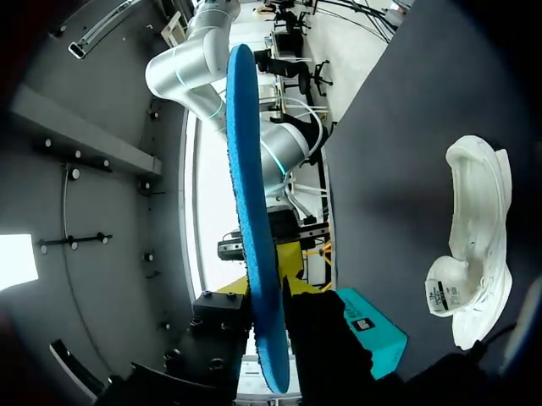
Which sits closer to the camera, the point at (x=305, y=98) or the insole at (x=255, y=212), in this frame? Reply in plain English. In this photo, of the point at (x=305, y=98) and the insole at (x=255, y=212), the one closer to the camera is the insole at (x=255, y=212).
Can you tell how far the point at (x=346, y=315) is from the camera? A rough figure will do. Reply in plain English. The picture puts the point at (x=346, y=315) at a depth of 0.4 m.
Taking the point at (x=402, y=114) as the closer one, how much farther is the point at (x=174, y=107)? A rough figure will do. Reply in plain English. The depth offset of the point at (x=174, y=107) relative to the point at (x=402, y=114) is 2.7 m.
how far away is the point at (x=155, y=145) from the camera in this shot
A rough figure will do. Reply in plain English. From the viewpoint of this photo, the point at (x=155, y=145) is 2.9 m away.
For this image, determine the depth of the point at (x=413, y=209). A rough figure will do. Reply in plain English. The point at (x=413, y=209) sits 0.3 m from the camera.
So how far away from us is the point at (x=326, y=85) in this picture? A rough figure will do. Reply in plain English. The point at (x=326, y=85) appears at a camera distance of 2.4 m.
how far is the point at (x=155, y=145) from the insole at (x=255, y=212) in real life
A rough figure will do. Reply in plain English. Measured in 3D, the distance from the insole at (x=255, y=212) to the point at (x=155, y=145) is 3.8 m.
